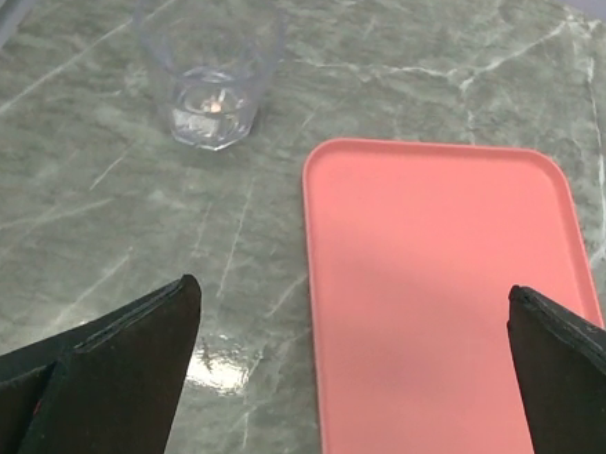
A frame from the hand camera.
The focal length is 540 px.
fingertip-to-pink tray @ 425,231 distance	10.0 in
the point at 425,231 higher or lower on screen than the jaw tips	higher
